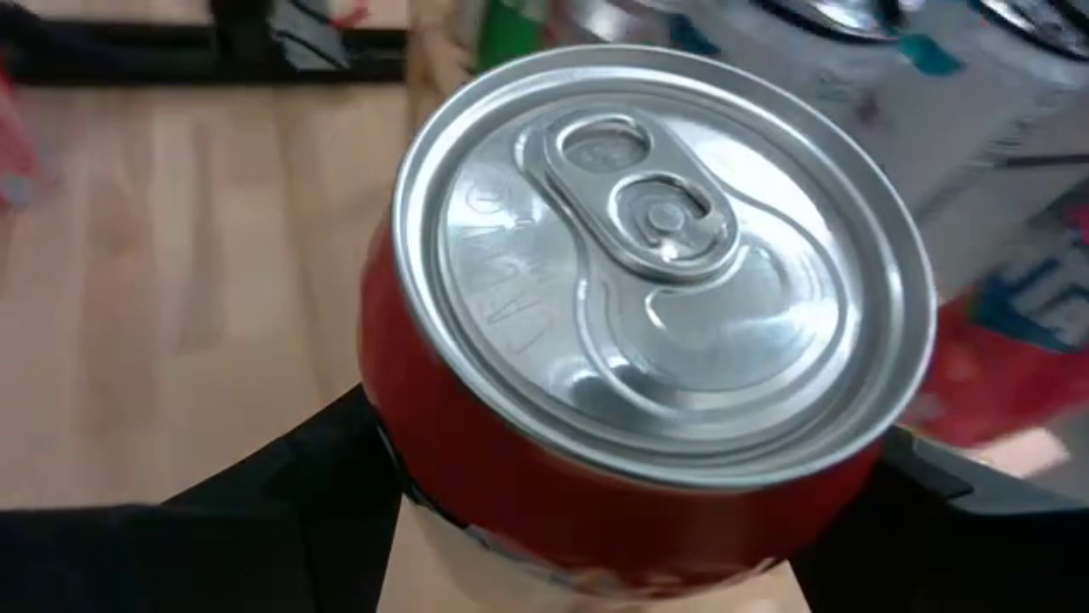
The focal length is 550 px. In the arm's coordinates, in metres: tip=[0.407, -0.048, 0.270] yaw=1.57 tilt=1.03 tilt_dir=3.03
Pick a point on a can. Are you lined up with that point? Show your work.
Can: at (647, 341)
Spot straight below the gripper: (594, 395)
Offset right in the picture ≈ -0.007 m, ignoring height (the point only appears right of the landing spot because of the viewpoint)
Offset up in the picture ≈ -0.018 m, ignoring height (the point only appears above the landing spot because of the viewpoint)
Picture right, in the arm's axes = (cos(yaw), sin(yaw)) = (cos(1.57), sin(1.57)) = (0.001, 1.000)
Picture up, in the arm's axes = (-sin(yaw), cos(yaw)) = (-1.000, 0.001)
Move = offset right × picture right + offset up × picture up = -0.007 × (0.001, 1.000) + (-0.018) × (-1.000, 0.001) = (0.018, -0.007) m
Goal = tip + move = (0.407, -0.048) + (0.018, -0.007) = (0.425, -0.055) m
Distance to move = √(0.018² + (-0.007)²) = 0.019 m
Lined up (within 0.02 m)? 0.019 < 0.02, so yes
